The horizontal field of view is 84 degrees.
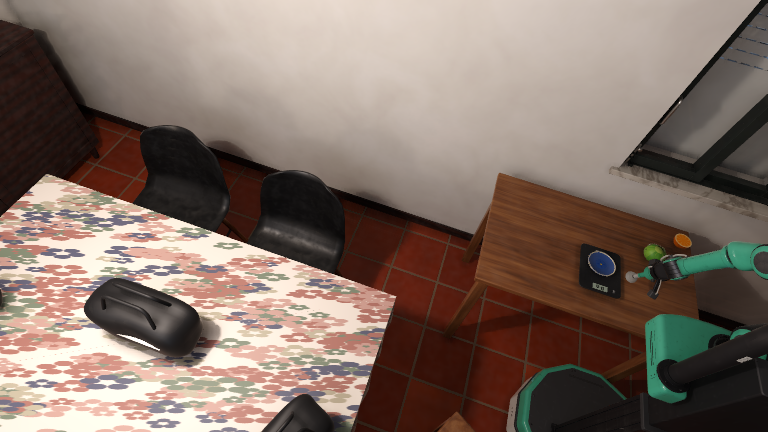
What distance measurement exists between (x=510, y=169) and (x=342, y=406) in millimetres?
1379

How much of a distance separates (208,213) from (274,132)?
66.6cm

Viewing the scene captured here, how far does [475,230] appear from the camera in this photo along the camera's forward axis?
8.580ft

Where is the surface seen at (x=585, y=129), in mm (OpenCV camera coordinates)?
(865, -371, 1832)

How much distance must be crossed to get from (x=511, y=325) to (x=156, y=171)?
2.041 m

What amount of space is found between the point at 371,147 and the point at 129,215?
3.938ft

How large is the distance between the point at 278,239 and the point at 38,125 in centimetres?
146.1

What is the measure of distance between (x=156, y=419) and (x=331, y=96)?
1.542 meters

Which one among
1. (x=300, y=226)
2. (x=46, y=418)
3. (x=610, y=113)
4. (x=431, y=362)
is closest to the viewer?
(x=46, y=418)

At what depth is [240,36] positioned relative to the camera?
6.653 ft

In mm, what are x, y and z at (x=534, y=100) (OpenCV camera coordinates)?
(635, -487, 1801)

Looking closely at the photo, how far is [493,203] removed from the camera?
75.90 inches

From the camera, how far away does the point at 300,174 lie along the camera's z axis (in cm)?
183.3

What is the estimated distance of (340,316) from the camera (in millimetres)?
1539

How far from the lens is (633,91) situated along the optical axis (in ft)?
5.373

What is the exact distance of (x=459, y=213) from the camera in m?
2.537

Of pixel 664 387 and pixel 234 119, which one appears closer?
pixel 664 387

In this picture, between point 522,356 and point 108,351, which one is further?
point 522,356

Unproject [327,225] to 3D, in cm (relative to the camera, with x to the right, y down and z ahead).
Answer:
(-26.3, 4.4, 198.7)

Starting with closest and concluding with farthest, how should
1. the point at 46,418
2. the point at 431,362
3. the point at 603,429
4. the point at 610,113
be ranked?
the point at 46,418, the point at 603,429, the point at 610,113, the point at 431,362

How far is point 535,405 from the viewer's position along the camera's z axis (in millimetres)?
1933

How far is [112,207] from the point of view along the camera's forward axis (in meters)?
1.690
